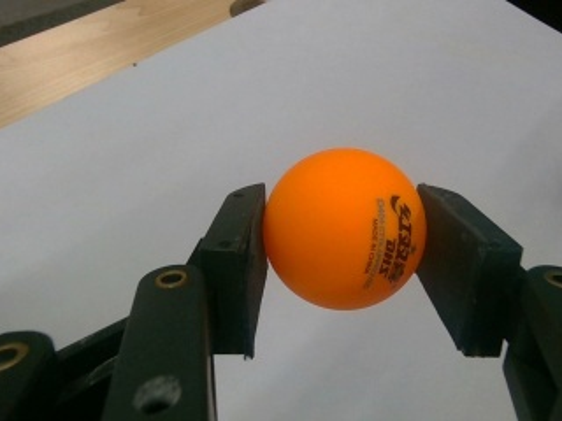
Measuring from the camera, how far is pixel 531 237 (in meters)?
0.276

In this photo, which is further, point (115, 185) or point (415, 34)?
point (415, 34)

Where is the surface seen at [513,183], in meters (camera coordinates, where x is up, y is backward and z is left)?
(0.022, -0.300, -0.190)

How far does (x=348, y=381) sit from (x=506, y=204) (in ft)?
0.615

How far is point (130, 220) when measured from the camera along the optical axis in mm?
253

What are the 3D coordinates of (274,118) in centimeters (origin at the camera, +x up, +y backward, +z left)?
(7.4, -30.7, 0.5)

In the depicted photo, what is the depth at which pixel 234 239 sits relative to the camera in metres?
0.078

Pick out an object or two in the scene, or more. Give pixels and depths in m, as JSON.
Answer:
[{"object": "orange ball", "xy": [346, 228], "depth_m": 0.079}, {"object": "white sheet", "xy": [473, 97], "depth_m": 0.344}]

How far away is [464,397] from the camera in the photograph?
0.216 meters

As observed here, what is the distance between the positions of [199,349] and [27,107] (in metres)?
0.334

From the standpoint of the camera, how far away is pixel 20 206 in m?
0.251

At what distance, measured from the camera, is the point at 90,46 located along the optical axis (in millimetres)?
354

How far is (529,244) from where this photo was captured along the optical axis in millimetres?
273

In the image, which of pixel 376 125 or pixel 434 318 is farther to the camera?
pixel 376 125

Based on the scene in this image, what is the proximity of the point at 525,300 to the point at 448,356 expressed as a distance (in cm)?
18.6

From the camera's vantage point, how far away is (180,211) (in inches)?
10.20

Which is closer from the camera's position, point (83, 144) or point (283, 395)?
point (283, 395)

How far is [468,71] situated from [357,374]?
30.5 centimetres
